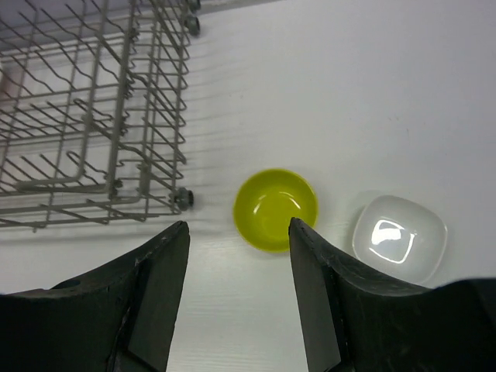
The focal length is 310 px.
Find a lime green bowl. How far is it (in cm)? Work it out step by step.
Pixel: (277, 209)
Edges: (243, 237), (305, 180)
Span in pixels = √((305 − 243)² + (237 − 180)²) = 84 px
True span ≈ 11.3 cm
Distance from the camera = focal length × true span ÷ span in pixels = 310 × 11.3 ÷ 84 = 41.7 cm
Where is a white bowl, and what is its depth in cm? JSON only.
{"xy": [398, 237], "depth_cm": 40.7}
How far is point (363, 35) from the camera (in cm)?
50.8
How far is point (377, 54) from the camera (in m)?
0.494
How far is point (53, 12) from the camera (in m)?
0.613
